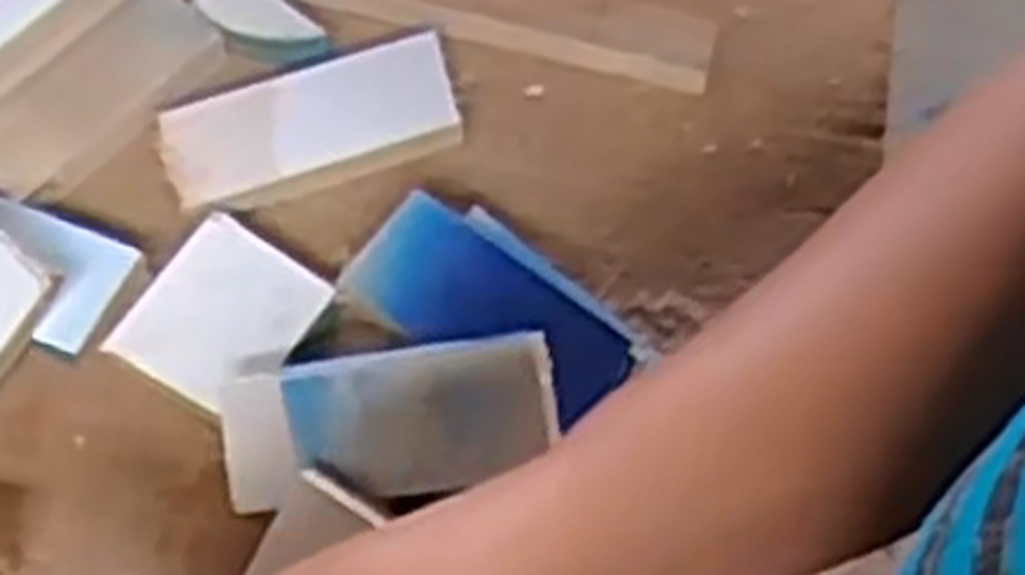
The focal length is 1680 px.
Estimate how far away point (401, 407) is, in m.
0.460
